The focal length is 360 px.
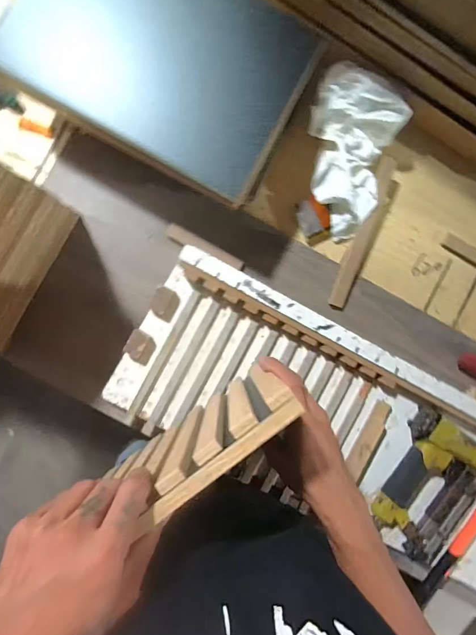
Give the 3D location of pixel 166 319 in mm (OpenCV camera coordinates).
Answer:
(-104, 3, 529)

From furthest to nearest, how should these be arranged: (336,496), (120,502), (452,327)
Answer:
(452,327)
(336,496)
(120,502)

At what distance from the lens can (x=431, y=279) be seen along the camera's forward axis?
558 millimetres

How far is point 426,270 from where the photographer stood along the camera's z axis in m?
0.556

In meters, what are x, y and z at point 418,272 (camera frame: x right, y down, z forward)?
(0.285, -0.072, 0.557)

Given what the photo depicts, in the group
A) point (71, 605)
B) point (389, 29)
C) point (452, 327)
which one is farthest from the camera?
point (452, 327)

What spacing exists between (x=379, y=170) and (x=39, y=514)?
55.9cm

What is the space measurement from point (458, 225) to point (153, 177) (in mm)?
480

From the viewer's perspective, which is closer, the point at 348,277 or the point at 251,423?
the point at 251,423

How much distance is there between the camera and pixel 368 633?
262 millimetres

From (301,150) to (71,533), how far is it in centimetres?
55.7

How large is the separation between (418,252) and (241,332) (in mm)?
306

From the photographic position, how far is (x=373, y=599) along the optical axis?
31.3 cm

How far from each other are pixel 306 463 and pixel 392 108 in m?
0.472

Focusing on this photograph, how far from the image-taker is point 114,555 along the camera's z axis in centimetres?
22.0

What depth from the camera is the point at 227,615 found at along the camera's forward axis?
244 millimetres

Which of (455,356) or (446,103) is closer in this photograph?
(446,103)

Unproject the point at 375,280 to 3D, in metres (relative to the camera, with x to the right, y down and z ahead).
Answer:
(0.215, -0.058, 0.556)

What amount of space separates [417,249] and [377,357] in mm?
192

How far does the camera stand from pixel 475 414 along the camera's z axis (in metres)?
0.512

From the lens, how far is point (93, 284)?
1.796 ft

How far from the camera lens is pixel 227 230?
54.1 cm

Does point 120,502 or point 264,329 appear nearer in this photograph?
point 120,502
